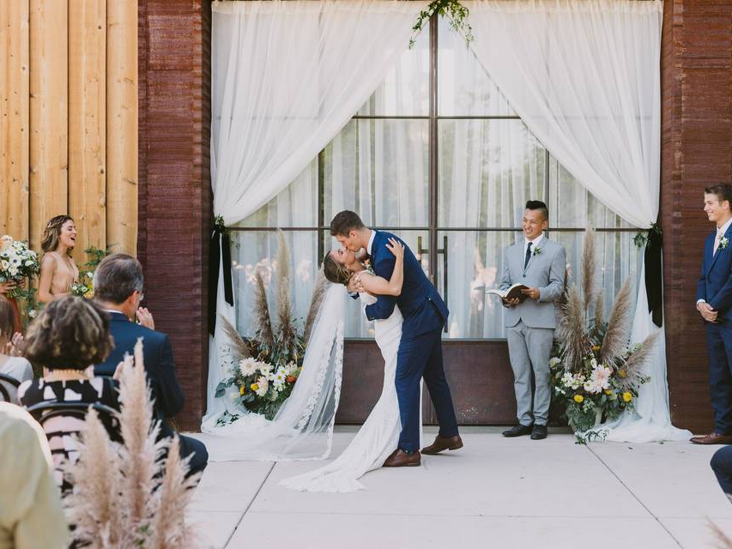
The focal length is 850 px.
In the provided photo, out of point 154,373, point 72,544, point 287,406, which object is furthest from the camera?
point 287,406

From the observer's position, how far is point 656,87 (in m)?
6.40

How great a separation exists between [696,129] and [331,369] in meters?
3.16

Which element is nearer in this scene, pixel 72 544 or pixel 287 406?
pixel 72 544

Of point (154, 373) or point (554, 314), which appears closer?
point (154, 373)

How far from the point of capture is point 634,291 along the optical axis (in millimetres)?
6471

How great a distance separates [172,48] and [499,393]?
3552 mm

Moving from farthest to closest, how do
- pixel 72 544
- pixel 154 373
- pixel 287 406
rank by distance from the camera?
1. pixel 287 406
2. pixel 154 373
3. pixel 72 544

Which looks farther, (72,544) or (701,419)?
(701,419)

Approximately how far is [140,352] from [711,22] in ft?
17.7

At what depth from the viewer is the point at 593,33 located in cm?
646

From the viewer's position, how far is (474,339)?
6556 millimetres

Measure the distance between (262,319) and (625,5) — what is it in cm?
363

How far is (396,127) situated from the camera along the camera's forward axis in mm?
6657

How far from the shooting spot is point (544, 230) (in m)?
6.47

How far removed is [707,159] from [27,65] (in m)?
5.07

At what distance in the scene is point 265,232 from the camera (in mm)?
6676

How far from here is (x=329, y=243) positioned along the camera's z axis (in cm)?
663

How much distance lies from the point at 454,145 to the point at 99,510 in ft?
16.5

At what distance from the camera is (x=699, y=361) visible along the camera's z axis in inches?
242

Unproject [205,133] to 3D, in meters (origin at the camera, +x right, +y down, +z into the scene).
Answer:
(-1.21, -1.06, 6.46)

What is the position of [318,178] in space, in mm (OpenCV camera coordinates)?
(-369, -748, 6680)

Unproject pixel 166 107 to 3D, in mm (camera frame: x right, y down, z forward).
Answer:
(-1475, -1232, 6325)
